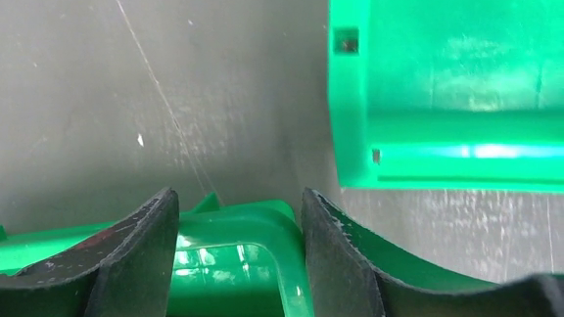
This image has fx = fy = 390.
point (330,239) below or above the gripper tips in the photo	below
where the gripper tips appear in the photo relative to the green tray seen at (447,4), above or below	below
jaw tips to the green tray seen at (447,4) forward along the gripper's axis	67 millimeters
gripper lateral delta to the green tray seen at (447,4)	87 millimeters right
